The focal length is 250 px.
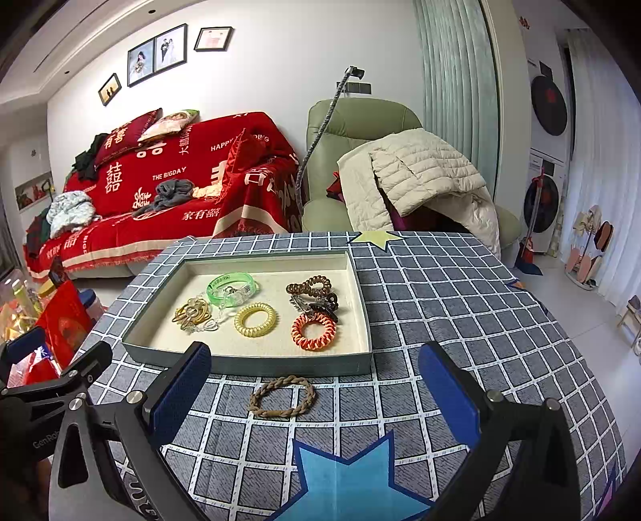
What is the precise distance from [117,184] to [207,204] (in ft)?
3.907

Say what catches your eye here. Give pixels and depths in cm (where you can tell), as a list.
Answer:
- brown braided band (282, 397)
- shallow grey tray (256, 367): 22.6 cm
- brown coil tie (308, 285)
- black clip (327, 306): 30.4 cm
- yellow coil tie (255, 319)
- green bangle (232, 287)

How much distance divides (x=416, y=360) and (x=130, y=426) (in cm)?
26.0

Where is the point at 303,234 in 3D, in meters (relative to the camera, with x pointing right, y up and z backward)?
(-0.023, 0.085, -0.533)

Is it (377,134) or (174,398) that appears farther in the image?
(377,134)

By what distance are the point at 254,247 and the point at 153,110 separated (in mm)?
2096

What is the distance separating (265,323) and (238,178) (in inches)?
33.64

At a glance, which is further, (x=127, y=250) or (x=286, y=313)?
(x=127, y=250)

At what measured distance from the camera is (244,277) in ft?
1.253

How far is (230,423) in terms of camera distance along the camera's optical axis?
0.624ft

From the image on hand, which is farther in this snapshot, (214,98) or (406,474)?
(214,98)

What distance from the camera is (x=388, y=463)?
0.152 meters

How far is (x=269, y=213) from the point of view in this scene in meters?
0.999

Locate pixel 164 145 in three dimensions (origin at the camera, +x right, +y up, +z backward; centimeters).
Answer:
(-111.6, 95.9, -141.1)

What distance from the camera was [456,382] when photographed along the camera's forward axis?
67 millimetres

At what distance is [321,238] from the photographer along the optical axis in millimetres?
515

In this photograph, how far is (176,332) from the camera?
0.289 meters

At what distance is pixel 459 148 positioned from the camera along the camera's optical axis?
1.134m
